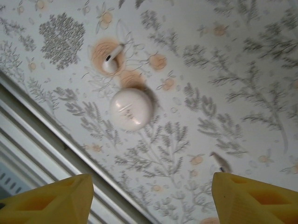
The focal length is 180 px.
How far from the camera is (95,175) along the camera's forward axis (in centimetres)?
26.5

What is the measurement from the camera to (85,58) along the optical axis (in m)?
0.213

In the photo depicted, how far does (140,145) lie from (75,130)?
90mm

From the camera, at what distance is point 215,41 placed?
186 millimetres

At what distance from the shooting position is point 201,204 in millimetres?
239

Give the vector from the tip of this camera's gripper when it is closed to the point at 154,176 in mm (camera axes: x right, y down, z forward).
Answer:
(4, 50, 147)

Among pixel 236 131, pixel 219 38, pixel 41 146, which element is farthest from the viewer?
pixel 41 146

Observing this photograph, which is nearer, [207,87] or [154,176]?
[207,87]

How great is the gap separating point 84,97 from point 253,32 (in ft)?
0.656

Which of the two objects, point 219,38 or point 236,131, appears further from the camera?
point 236,131

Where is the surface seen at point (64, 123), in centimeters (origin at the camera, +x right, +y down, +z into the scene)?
(-11.4, 1.5, 24.1)

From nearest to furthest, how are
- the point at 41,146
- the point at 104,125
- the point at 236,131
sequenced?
the point at 236,131, the point at 104,125, the point at 41,146

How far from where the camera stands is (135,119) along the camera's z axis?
201 millimetres

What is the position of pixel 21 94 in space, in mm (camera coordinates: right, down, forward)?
(-174, -23, 244)

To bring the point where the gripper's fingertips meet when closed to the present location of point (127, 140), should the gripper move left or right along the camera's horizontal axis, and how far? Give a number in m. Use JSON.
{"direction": "left", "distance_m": 0.031}

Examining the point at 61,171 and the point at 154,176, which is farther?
the point at 61,171

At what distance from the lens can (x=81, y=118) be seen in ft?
0.771

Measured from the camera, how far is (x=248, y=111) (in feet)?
0.652

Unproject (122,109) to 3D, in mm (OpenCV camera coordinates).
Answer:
(-30, -3, 199)

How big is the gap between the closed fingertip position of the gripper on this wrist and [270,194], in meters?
0.051

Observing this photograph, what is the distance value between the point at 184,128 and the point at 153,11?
0.133 meters

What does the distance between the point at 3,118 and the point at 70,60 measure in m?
0.140

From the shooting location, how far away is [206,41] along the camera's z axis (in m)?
0.187

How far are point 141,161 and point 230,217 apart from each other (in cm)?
16.9

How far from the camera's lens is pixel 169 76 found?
20.3 cm

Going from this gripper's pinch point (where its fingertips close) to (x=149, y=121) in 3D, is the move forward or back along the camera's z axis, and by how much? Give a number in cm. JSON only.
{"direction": "forward", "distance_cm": 11.3}

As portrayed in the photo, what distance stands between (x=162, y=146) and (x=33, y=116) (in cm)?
18.8
